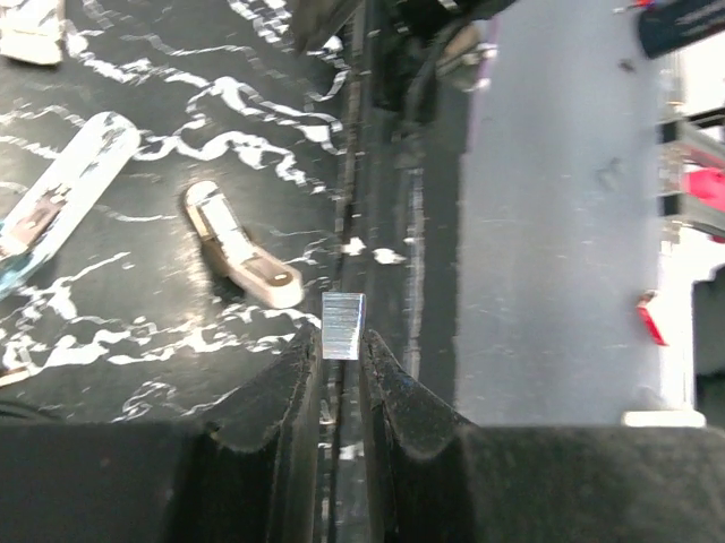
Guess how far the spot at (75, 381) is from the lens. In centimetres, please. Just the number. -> 28.7
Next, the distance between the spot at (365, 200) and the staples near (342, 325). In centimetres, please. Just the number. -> 28.5
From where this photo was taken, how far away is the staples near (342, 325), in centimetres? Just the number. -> 14.3
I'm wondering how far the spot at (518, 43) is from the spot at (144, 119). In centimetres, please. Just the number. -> 41.5
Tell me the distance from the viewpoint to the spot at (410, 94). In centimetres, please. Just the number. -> 44.4
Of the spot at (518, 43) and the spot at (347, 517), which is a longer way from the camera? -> spot at (518, 43)
